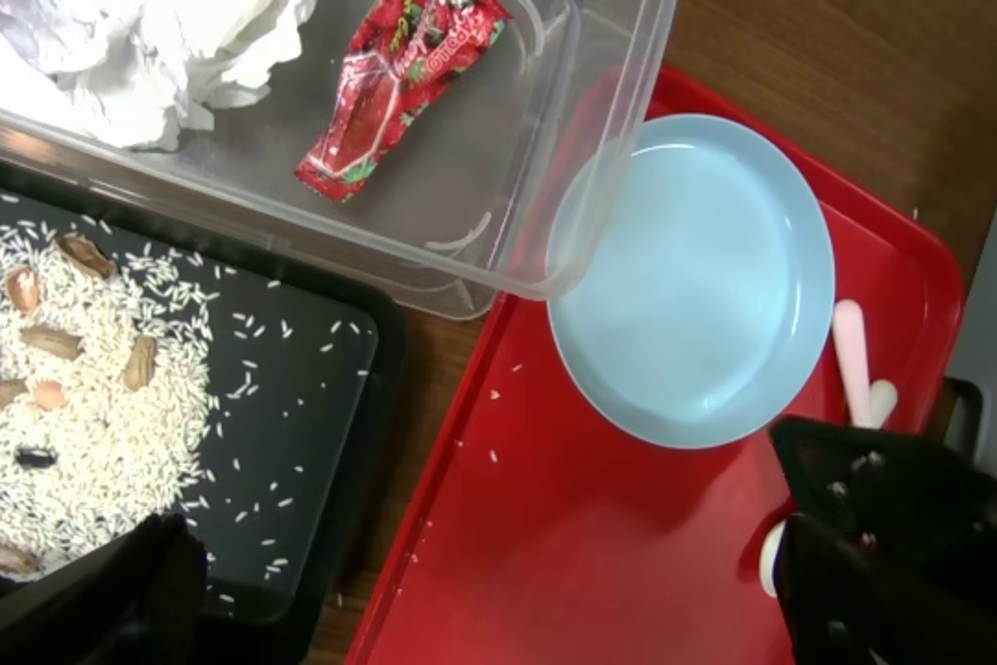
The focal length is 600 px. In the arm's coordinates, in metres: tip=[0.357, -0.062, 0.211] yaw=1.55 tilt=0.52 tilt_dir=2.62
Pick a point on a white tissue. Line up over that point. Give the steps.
White tissue: pixel (157, 56)
Where the gripper would land: (376, 398)
Offset right in the image ~ -0.095 m
Offset up in the image ~ 0.150 m
Image right, in the arm's axes = (cos(yaw), sin(yaw)) = (cos(1.55), sin(1.55)) = (0.021, 1.000)
Image up, in the arm's axes = (-sin(yaw), cos(yaw)) = (-1.000, 0.021)
Move = offset right * image right + offset up * image up = -0.095 * (0.021, 1.000) + 0.150 * (-1.000, 0.021) = (-0.152, -0.092) m
Target = tip + move = (0.357, -0.062) + (-0.152, -0.092) = (0.205, -0.154) m
Length of the move = sqrt((-0.152)**2 + (-0.092)**2) = 0.178 m
Lined up to begin with (within 0.02 m)? 0.178 >= 0.02, so no
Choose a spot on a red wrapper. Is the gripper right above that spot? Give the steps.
Red wrapper: pixel (407, 84)
Where the gripper would land: (376, 398)
Offset right in the image ~ 0.012 m
Offset up in the image ~ 0.153 m
Image right, in the arm's axes = (cos(yaw), sin(yaw)) = (cos(1.55), sin(1.55)) = (0.021, 1.000)
Image up, in the arm's axes = (-sin(yaw), cos(yaw)) = (-1.000, 0.021)
Move = offset right * image right + offset up * image up = 0.012 * (0.021, 1.000) + 0.153 * (-1.000, 0.021) = (-0.153, 0.015) m
Target = tip + move = (0.357, -0.062) + (-0.153, 0.015) = (0.204, -0.047) m
Length of the move = sqrt((-0.153)**2 + 0.015**2) = 0.154 m
Lined up (within 0.02 m)? 0.154 >= 0.02, so no
